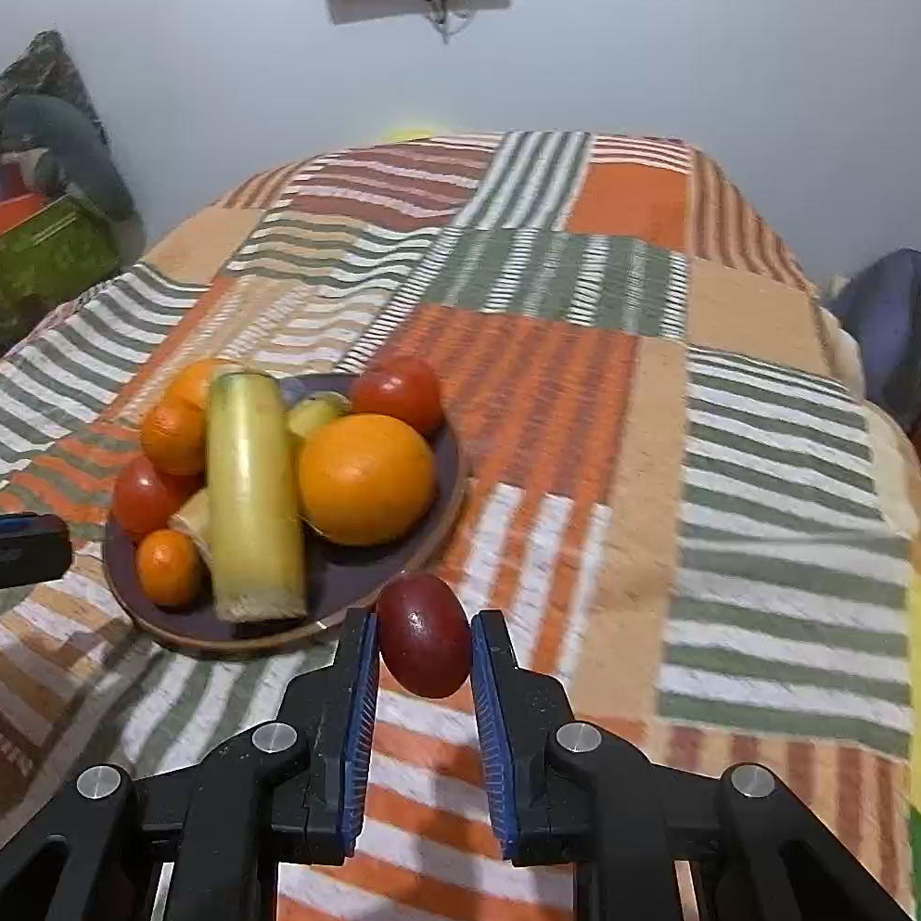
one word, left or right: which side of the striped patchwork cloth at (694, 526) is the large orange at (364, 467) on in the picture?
left
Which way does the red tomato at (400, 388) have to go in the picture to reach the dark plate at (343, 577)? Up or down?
down
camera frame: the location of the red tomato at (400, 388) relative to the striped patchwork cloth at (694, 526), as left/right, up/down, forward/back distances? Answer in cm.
13.9 centimetres to the left, then 6.7 centimetres up, then 3.1 centimetres forward
